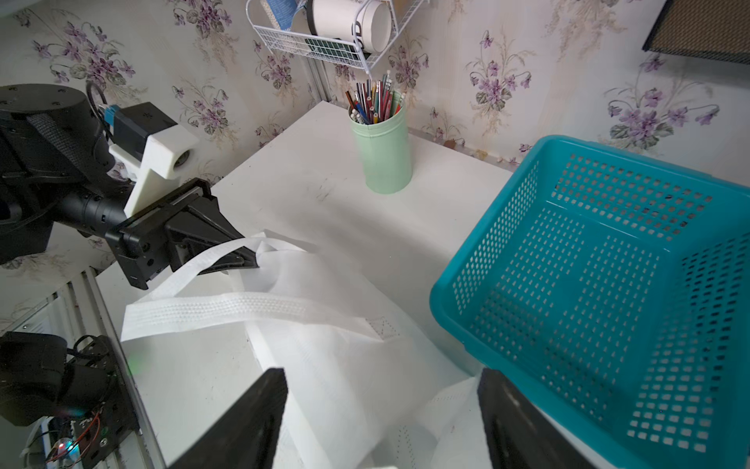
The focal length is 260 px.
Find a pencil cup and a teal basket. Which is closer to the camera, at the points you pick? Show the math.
Pencil cup: at (381, 139), depth ≈ 45.5 cm
Teal basket: at (592, 289), depth ≈ 38.3 cm
Compare the depths: 38.3 < 45.5
Closer to the camera: teal basket
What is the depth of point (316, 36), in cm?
43.8
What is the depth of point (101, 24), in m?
0.467
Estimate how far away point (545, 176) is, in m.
0.445
